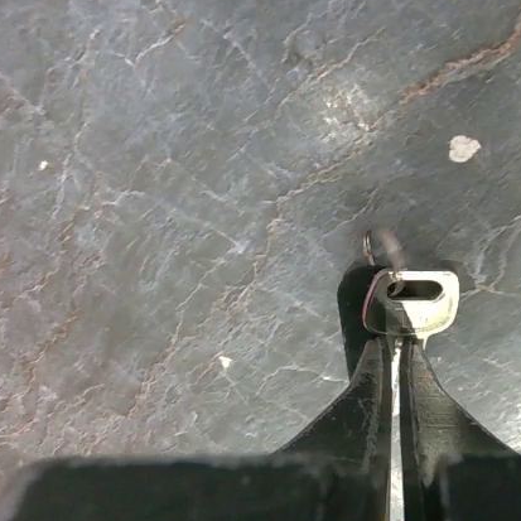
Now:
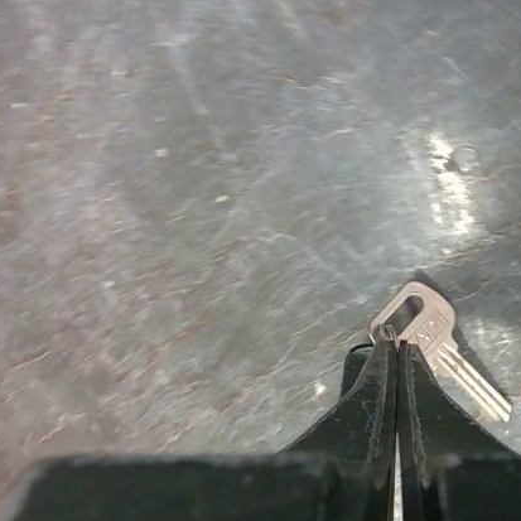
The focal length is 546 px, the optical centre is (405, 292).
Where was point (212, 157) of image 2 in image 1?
[14, 114]
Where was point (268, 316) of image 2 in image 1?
[142, 292]
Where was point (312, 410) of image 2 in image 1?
[225, 387]
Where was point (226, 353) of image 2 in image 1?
[110, 348]
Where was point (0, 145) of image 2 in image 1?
out of view
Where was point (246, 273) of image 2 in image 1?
[102, 248]
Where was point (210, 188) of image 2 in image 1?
[26, 155]
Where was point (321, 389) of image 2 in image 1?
[226, 361]
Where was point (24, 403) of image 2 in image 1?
out of view
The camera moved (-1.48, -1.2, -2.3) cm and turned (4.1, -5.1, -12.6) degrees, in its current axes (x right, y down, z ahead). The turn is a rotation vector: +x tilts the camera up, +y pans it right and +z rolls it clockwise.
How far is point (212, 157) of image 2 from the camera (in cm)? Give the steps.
Match in image 1: (14, 114)
Lens distortion: too large to triangulate
Depth by eye ≈ 17.4 cm
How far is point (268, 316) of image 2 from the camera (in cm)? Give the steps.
Match in image 1: (142, 292)
Lens distortion: small
Without the rotation = (142, 292) rotated by (-4.1, 5.1, 12.6) degrees = (201, 280)
Disparity in x = 201 - 268 = -67 px
Pixels from centre = 201 - 405 = -204 px
Depth = (focal length × move right - pixels from centre × move ahead) / disparity = (546 × (-1.48) - (-204) × (-2.3)) / (-67) = (-808.08 - 469.2) / (-67) = -1277.28 / (-67) = 19.1 cm
